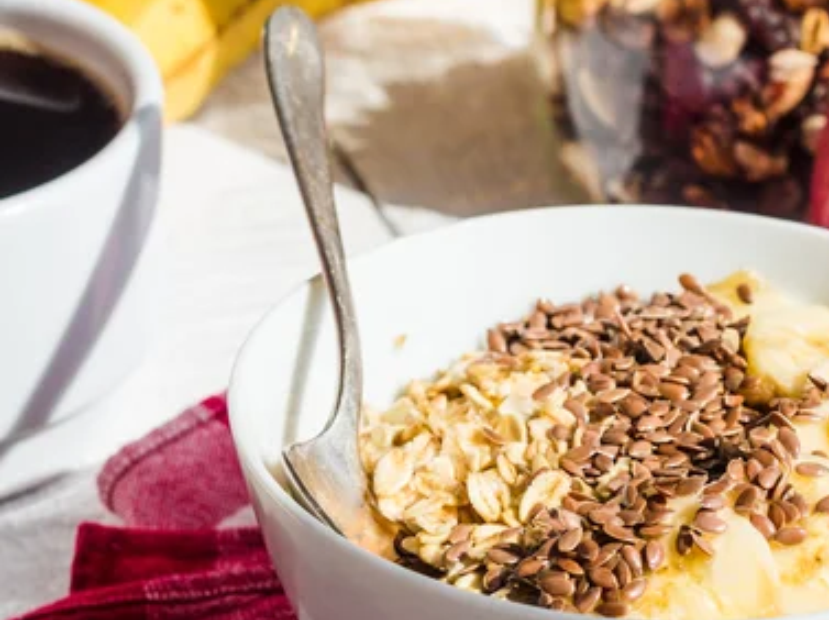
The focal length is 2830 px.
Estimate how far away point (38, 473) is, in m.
0.551
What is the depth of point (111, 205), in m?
0.530
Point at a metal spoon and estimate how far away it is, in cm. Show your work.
Location: (308, 157)
Endpoints: (295, 7), (348, 535)
Span in pixels = √((348 − 295)² + (535 − 7)²) = 531 px
True span ≈ 9.5 cm
Distance = focal length × true span / span in pixels = 2830 × 9.5 / 531 = 50.6 cm
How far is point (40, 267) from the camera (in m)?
0.520
